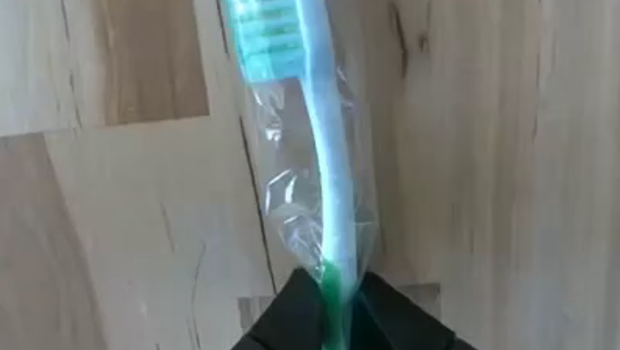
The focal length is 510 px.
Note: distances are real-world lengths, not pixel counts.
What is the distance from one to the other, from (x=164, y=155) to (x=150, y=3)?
0.021 metres

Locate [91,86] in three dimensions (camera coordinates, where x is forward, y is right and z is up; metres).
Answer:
(0.072, -0.032, 0.013)

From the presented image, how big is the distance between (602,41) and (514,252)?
0.031 meters

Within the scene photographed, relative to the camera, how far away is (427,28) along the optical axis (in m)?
0.069

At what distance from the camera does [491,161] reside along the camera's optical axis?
74 mm

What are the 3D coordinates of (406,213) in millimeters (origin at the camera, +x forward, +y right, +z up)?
(77, 14, -6)

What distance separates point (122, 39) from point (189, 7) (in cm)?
1.0

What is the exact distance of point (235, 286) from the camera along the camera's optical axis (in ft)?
0.269

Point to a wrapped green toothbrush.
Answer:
(308, 163)

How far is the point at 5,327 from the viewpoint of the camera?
0.275 feet

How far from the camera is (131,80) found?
0.237 ft

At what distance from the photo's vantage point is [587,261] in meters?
0.079

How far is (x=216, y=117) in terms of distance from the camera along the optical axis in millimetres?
75

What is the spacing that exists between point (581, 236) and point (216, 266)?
57 millimetres

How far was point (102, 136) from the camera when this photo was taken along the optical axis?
7.4cm
